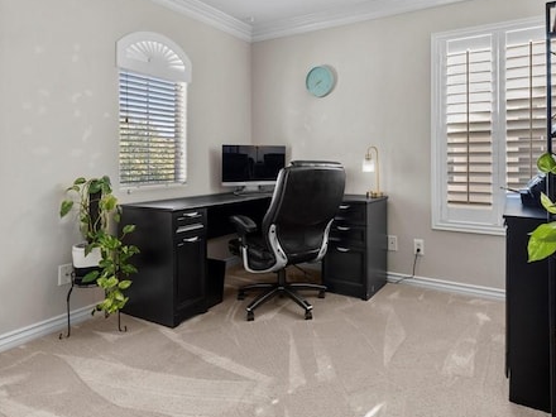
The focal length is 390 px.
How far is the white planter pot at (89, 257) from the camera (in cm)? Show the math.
Opposite edges: (71, 256), (101, 256)
Physical span ≈ 19.4 cm
Span in pixels = 101 − 71 = 30 px
Distance from the camera = focal length × physical span ÷ span in pixels = 390 × 19.4 ÷ 30 = 252.2 cm
